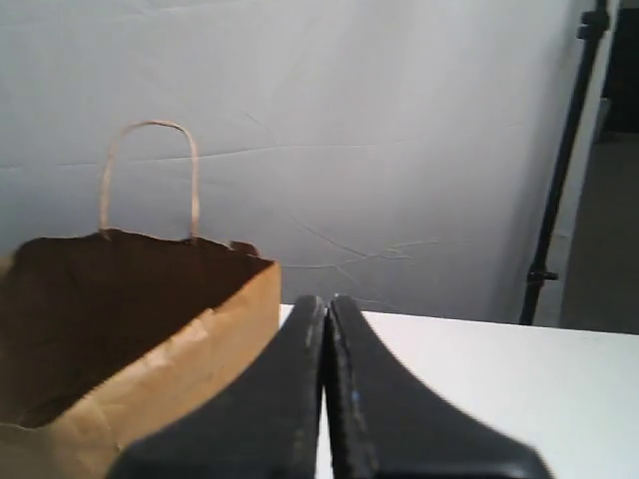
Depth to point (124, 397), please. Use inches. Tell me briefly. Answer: The photo places point (124, 397) at a depth of 10.8 inches.
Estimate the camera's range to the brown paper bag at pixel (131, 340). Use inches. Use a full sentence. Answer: The photo places the brown paper bag at pixel (131, 340) at a depth of 19.1 inches.
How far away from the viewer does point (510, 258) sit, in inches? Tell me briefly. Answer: By my estimate, point (510, 258) is 35.7 inches from the camera.
